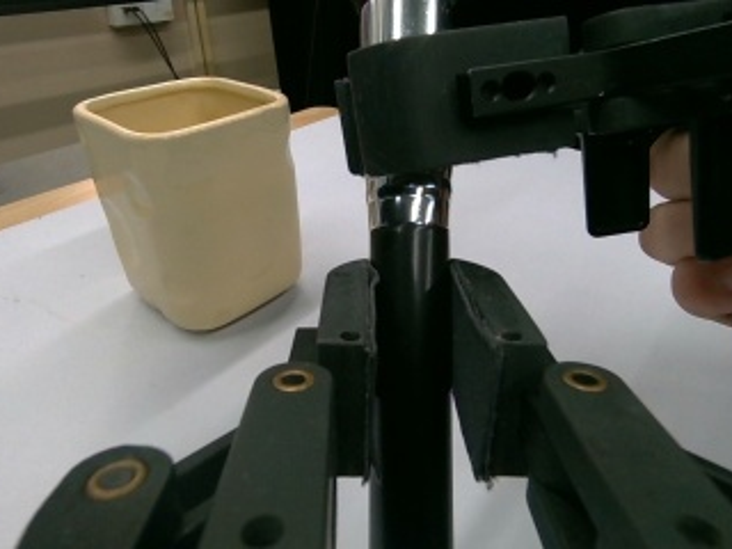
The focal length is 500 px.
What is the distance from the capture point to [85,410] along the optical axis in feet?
0.72

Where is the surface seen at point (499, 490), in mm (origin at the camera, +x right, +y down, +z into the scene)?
(51, 82, 188)

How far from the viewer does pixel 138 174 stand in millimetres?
207

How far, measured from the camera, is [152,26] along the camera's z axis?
1.33m

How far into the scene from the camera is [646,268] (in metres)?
0.31

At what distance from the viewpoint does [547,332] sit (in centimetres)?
26.1

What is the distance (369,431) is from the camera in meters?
0.08

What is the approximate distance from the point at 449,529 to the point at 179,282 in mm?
185

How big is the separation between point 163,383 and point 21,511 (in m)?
0.07

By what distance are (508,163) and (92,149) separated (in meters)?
0.34

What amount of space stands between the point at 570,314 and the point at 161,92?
0.825 ft

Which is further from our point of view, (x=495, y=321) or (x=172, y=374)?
(x=172, y=374)

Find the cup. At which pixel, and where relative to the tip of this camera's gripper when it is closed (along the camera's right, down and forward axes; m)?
(188, 195), offset (-0.084, -0.042, 0.099)

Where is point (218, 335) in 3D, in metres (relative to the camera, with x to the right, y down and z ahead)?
(-0.078, 0.032, 0.262)

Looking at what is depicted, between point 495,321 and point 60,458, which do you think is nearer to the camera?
point 495,321

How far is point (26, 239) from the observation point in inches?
13.61

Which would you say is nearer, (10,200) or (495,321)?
(495,321)

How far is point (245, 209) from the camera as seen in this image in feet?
0.77
